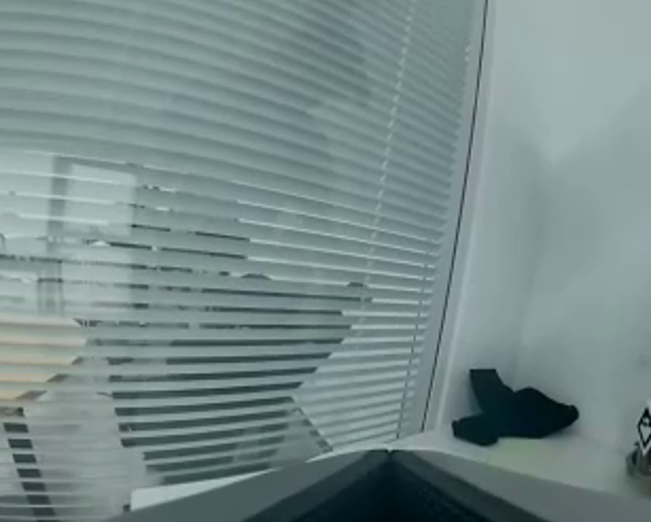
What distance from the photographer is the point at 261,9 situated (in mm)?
398

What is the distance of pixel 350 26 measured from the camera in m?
0.461

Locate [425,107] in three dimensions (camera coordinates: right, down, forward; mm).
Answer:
(172, -289, 548)

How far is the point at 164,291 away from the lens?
0.396 m

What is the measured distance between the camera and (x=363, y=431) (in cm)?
55.4

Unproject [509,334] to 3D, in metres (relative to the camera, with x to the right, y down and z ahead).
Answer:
(0.414, 0.164, 0.631)

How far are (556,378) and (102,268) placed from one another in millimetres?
853

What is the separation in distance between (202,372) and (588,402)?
0.758 meters

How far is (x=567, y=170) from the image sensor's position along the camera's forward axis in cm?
56.4

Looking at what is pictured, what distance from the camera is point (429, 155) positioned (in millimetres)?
569

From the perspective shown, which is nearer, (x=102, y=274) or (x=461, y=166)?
(x=102, y=274)

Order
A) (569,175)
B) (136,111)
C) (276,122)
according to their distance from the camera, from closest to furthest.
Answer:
1. (136,111)
2. (276,122)
3. (569,175)

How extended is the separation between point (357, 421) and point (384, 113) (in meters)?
0.547

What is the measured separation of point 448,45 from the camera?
55.3 cm

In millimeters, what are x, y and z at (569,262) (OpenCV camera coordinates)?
(522, -8, 565)

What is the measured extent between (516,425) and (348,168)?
635 mm

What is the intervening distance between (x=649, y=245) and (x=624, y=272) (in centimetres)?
7.7

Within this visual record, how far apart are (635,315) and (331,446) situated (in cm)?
65.3

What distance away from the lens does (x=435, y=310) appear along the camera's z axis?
2.037ft

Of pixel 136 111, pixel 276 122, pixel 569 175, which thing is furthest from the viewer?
pixel 569 175

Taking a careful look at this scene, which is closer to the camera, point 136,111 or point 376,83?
point 136,111

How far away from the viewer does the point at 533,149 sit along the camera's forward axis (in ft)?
1.992
